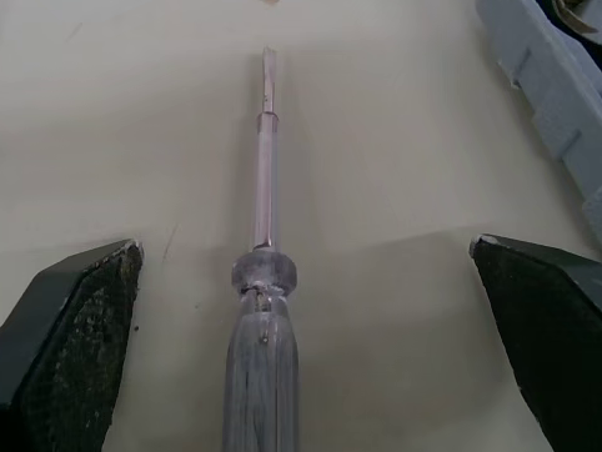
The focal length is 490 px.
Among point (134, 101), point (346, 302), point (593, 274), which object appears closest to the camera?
point (593, 274)

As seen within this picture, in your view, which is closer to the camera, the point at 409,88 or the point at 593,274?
the point at 593,274

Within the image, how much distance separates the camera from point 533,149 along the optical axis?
4.69 inches

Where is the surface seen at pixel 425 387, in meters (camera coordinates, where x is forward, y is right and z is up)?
(0.094, 0.023, -0.030)

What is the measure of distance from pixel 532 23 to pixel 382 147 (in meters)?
0.045

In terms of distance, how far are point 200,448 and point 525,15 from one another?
117mm

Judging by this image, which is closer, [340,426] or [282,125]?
[340,426]

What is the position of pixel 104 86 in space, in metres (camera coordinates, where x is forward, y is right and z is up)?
(0.122, -0.051, 0.036)

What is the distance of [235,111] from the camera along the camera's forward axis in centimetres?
12.1

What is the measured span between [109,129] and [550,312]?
0.100 m

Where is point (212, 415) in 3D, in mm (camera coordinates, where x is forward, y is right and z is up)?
(88, -16, -34)

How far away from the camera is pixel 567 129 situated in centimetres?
10.9

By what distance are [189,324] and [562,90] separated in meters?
0.094

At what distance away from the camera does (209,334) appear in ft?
0.310

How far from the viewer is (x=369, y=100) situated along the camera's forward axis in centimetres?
12.5

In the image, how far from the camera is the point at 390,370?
95 millimetres

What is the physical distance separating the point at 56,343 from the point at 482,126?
0.105 metres

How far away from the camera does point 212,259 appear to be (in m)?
0.102

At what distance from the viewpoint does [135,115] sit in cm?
11.8

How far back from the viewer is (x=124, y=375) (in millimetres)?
89

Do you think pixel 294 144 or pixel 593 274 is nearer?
pixel 593 274

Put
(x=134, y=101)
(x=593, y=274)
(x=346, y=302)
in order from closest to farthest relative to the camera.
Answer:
1. (x=593, y=274)
2. (x=346, y=302)
3. (x=134, y=101)
